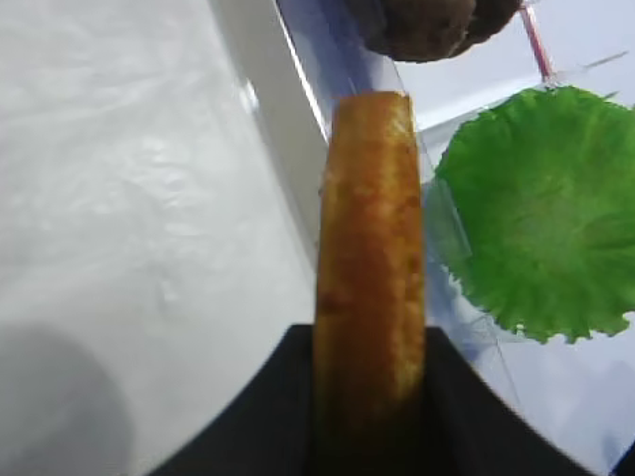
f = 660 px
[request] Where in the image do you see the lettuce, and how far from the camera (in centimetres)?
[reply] (559, 211), 30 centimetres
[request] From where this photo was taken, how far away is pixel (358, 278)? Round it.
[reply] 10 centimetres.
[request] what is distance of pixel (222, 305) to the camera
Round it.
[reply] 26 centimetres.
